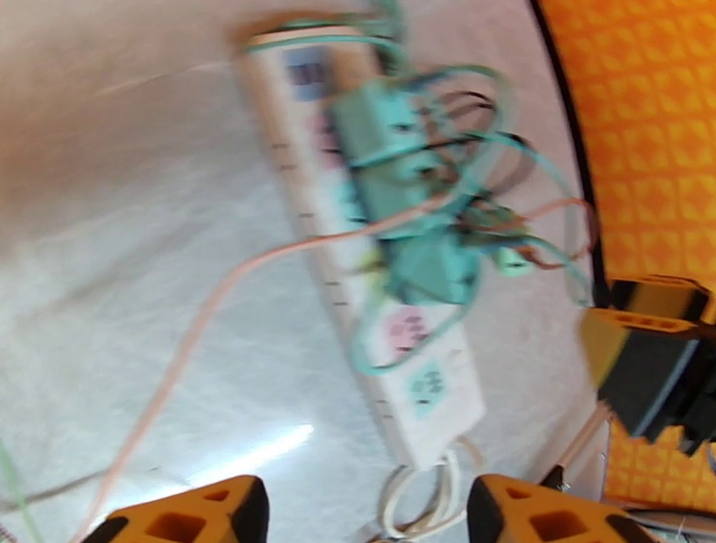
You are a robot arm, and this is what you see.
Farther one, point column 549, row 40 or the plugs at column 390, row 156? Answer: Point column 549, row 40.
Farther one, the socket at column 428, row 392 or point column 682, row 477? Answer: Point column 682, row 477.
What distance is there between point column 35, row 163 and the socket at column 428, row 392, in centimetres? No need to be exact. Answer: 27 centimetres.
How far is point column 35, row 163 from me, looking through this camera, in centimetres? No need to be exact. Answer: 15 centimetres.
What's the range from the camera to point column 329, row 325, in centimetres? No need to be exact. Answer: 26 centimetres.
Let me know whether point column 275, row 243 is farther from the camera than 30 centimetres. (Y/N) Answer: N.
